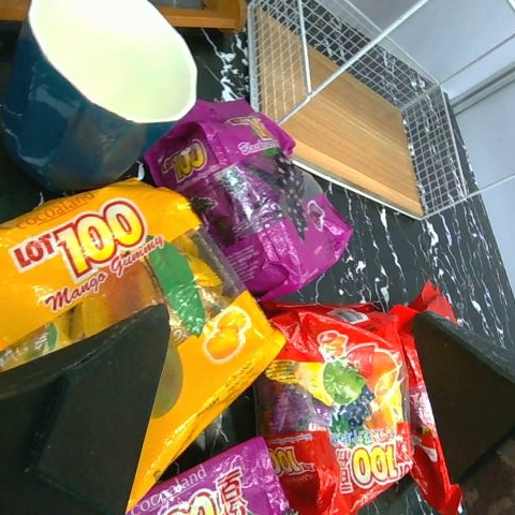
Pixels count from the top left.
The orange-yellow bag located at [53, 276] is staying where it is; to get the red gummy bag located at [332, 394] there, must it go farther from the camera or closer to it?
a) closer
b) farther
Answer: a)
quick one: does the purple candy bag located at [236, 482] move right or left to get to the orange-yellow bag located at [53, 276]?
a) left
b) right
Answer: a)
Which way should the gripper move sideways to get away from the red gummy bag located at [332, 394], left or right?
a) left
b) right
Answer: a)
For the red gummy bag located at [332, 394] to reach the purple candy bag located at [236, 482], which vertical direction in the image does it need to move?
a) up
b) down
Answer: b)
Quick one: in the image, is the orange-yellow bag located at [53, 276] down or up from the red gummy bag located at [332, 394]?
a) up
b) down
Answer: a)
